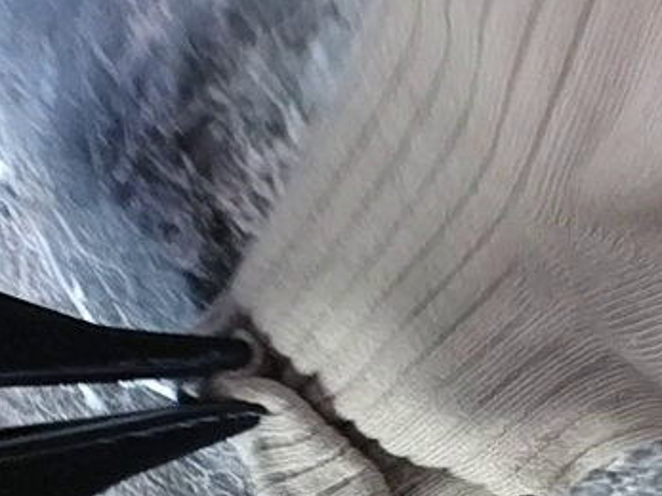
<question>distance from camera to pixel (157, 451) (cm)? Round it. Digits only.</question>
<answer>11</answer>
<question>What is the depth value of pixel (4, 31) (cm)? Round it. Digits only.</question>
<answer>15</answer>
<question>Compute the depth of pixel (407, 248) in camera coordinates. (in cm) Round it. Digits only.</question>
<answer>11</answer>
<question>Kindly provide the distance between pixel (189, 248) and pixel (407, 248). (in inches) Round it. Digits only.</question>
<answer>2</answer>
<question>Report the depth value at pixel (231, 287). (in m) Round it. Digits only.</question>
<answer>0.14</answer>
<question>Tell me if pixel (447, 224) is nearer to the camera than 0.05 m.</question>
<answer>No.</answer>
